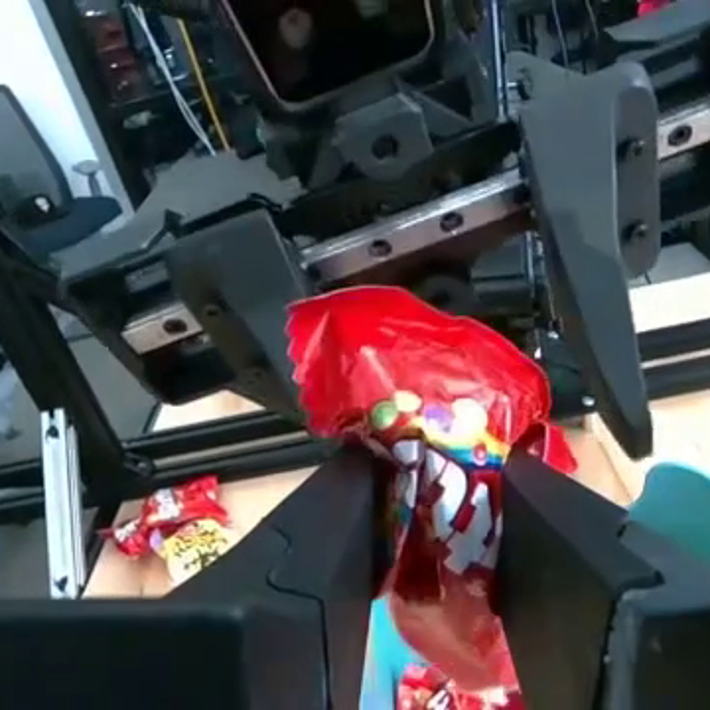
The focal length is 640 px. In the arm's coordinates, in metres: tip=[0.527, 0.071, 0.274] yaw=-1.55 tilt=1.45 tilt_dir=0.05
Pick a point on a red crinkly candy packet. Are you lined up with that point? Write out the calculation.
Red crinkly candy packet: at (415, 381)
Where the gripper would land if lowered straight down: (436, 464)
Offset right in the picture ≈ 0.000 m
Offset up in the picture ≈ 0.000 m
Picture right, in the arm's axes = (cos(yaw), sin(yaw)) = (cos(-1.55), sin(-1.55)) = (0.021, -1.000)
Picture up, in the arm's axes = (-sin(yaw), cos(yaw)) = (1.000, 0.021)
Move = offset right · picture right + offset up · picture up = 0.000 · (0.021, -1.000) + 0.000 · (1.000, 0.021) = (0.000, 0.000) m
Target = tip + move = (0.527, 0.071) + (0.000, 0.000) = (0.527, 0.071) m
Length of the move = √(0.000² + 0.000²) = 0.000 m
Lined up (within 0.02 m)? 0.000 < 0.02, so yes
